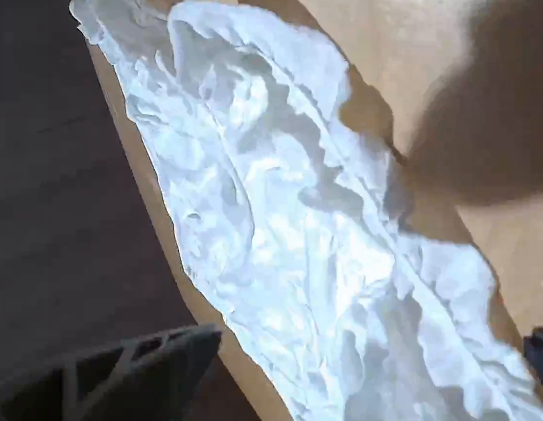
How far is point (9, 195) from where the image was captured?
119.8 centimetres

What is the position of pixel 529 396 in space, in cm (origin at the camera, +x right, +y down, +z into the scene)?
(6.9, 5.2, 11.8)

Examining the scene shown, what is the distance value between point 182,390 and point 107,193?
1.322 meters

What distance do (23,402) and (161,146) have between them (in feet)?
0.942

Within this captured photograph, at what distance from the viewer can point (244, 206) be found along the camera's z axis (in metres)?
0.252

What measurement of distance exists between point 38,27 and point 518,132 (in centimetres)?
110.2

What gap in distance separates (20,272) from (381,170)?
1435mm

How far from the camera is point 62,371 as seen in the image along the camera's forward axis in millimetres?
81

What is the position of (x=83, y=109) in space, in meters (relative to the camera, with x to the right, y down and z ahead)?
(-0.442, -0.234, 1.160)

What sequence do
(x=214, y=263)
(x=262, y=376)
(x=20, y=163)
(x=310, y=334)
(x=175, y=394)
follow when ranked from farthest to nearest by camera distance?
1. (x=20, y=163)
2. (x=262, y=376)
3. (x=214, y=263)
4. (x=310, y=334)
5. (x=175, y=394)

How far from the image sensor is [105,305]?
163.6 centimetres

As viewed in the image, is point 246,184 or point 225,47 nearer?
point 225,47

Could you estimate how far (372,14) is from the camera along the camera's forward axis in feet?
0.369

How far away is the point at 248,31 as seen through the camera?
154 millimetres

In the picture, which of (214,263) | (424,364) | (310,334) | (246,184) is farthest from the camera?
(214,263)

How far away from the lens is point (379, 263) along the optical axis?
0.155 meters

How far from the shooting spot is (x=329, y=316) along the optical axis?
0.217 metres

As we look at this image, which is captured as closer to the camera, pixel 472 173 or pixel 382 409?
pixel 472 173

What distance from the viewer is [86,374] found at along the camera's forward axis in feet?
0.270

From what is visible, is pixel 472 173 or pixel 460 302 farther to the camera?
pixel 460 302

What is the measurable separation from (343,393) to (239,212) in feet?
0.359

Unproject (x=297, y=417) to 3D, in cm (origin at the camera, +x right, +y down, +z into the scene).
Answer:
(1.7, 16.8, 38.4)
